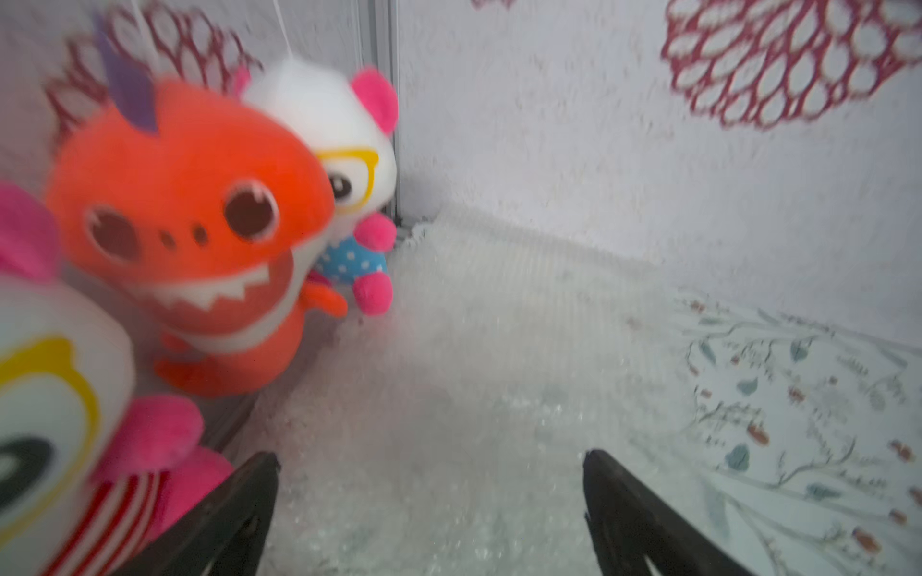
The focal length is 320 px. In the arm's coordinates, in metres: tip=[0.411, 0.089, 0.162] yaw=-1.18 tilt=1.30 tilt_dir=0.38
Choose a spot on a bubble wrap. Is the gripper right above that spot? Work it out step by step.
Bubble wrap: at (430, 430)
Where the gripper would land: (440, 566)
Offset right in the picture ≈ -0.008 m
Offset up in the picture ≈ 0.077 m
Picture right, in the arm's axes = (cos(yaw), sin(yaw)) = (cos(-1.18), sin(-1.18)) = (0.381, -0.925)
Picture up, in the arm's axes = (-sin(yaw), cos(yaw)) = (0.925, 0.381)
Move = offset right · picture right + offset up · picture up = -0.008 · (0.381, -0.925) + 0.077 · (0.925, 0.381) = (0.068, 0.037) m
Target = tip + move = (0.411, 0.089) + (0.068, 0.037) = (0.479, 0.126) m
Distance to move = √(0.068² + 0.037²) = 0.077 m
Lined up (within 0.02 m)? 0.077 ≥ 0.02, so no
